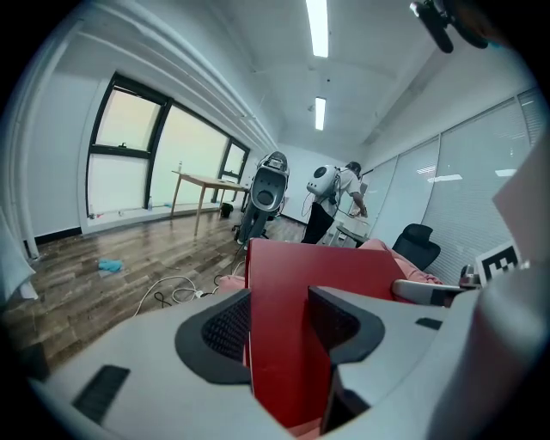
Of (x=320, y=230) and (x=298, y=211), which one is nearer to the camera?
(x=320, y=230)

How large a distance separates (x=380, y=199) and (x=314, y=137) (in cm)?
293.5

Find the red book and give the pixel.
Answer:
(296, 271)

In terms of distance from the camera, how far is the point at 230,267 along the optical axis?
130.9 centimetres

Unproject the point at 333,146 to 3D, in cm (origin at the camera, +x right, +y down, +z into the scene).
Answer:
(181.9, -243.2, 360.4)

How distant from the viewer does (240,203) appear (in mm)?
3892

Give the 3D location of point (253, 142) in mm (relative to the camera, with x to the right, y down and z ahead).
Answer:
(-617, -2095, 3035)

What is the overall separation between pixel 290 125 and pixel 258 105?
1.848m

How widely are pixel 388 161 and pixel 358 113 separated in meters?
1.388

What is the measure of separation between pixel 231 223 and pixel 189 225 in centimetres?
82.0

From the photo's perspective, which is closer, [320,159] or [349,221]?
[349,221]

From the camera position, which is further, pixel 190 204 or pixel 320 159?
pixel 320 159

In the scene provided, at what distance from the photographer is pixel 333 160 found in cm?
369.9

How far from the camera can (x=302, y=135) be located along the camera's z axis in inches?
149.15

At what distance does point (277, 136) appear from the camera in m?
3.755

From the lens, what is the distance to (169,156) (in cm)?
160.9

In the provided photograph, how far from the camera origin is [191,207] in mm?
2248

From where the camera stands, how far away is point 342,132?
10.891 ft
